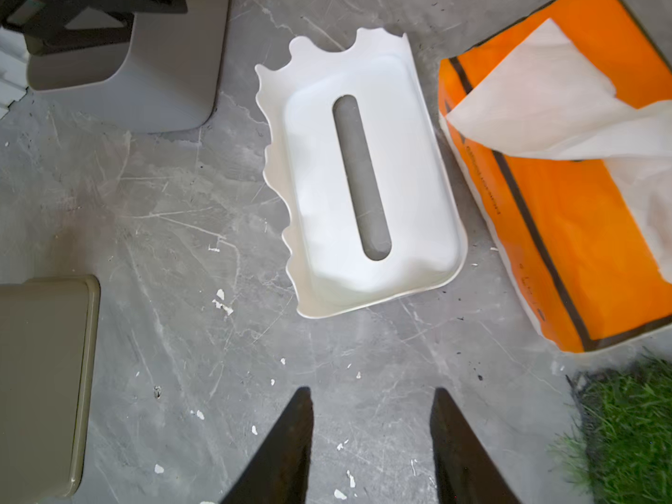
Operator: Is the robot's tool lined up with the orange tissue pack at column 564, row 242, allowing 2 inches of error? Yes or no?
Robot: no
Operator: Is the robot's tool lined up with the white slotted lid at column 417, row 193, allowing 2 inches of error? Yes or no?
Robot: yes
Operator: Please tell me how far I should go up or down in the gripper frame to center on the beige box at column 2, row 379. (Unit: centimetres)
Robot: 14.6 centimetres down
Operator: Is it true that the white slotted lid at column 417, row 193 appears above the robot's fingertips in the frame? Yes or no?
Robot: yes
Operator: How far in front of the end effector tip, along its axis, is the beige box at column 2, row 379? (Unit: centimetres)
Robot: 12.3 centimetres
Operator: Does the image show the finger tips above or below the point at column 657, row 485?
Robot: above
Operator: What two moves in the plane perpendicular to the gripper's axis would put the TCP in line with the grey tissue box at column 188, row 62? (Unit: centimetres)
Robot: 16.5 centimetres left, 8.1 centimetres up
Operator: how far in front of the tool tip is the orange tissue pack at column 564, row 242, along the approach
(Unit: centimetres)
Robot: 6.5 centimetres
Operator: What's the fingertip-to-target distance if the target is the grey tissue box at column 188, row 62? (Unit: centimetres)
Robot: 31.5 centimetres
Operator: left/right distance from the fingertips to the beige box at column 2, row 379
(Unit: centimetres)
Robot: 31.4 centimetres left
